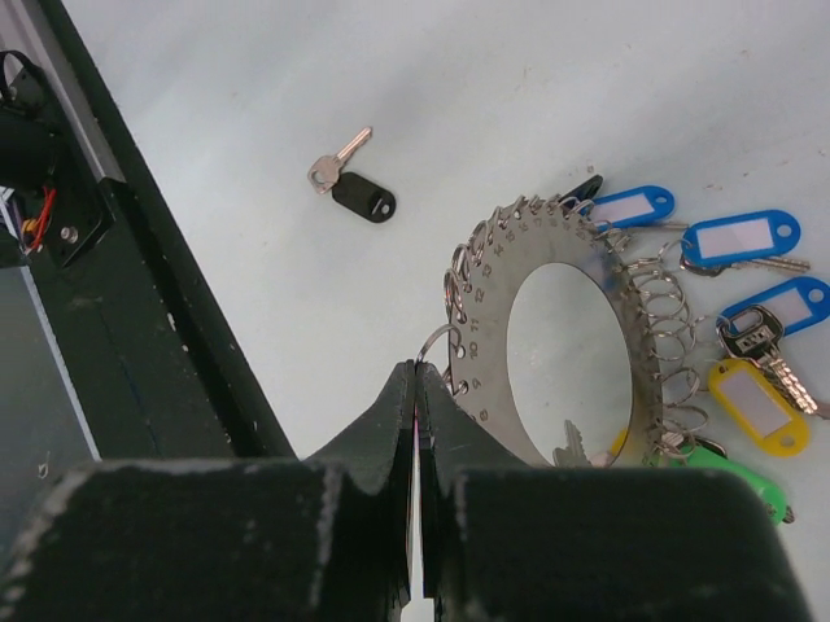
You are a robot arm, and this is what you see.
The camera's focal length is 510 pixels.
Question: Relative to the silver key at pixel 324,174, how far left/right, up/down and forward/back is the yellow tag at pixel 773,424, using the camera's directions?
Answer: Right: 22.4 cm, down: 14.3 cm, back: 10.8 cm.

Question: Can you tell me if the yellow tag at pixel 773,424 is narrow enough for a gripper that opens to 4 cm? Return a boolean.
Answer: True

